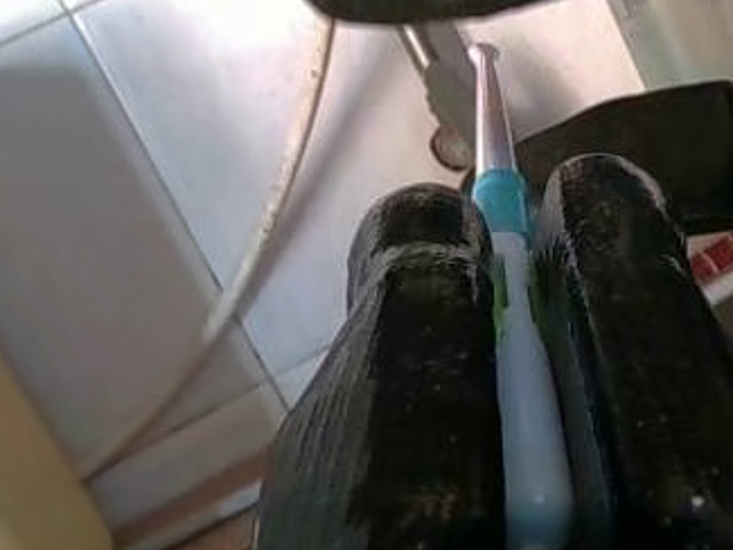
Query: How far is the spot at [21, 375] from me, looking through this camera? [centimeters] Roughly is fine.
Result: around 52 cm
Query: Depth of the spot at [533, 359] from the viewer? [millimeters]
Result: around 78 mm
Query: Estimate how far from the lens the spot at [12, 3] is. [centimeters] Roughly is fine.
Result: around 49 cm
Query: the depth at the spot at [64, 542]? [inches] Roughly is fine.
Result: around 16 in
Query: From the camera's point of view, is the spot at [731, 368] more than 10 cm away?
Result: no
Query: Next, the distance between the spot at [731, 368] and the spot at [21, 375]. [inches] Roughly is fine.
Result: around 20 in
